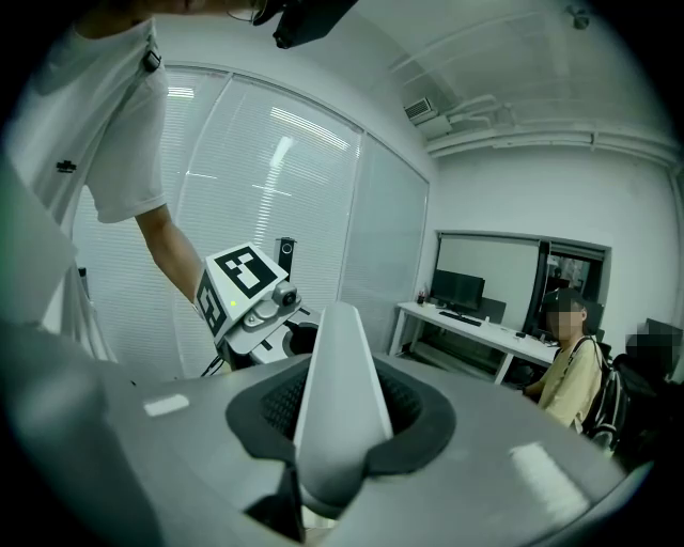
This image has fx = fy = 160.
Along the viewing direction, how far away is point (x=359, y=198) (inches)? about 51.1 in
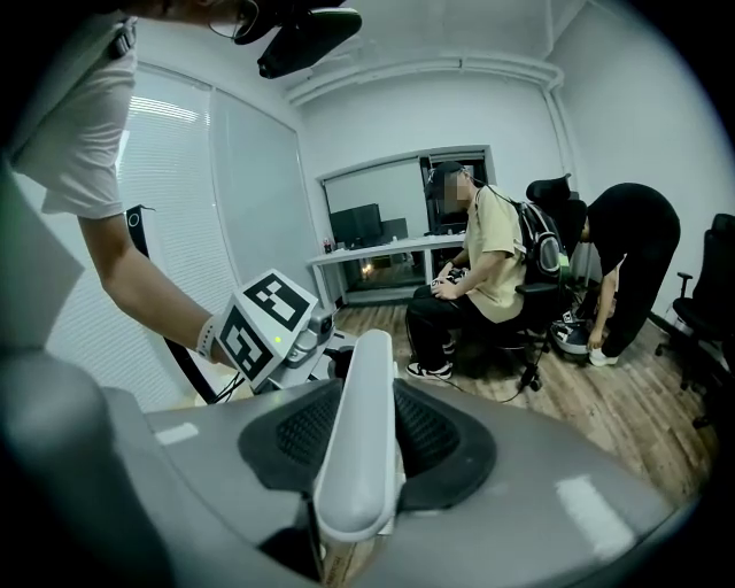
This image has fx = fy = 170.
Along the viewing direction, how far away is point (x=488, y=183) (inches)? about 64.7 in
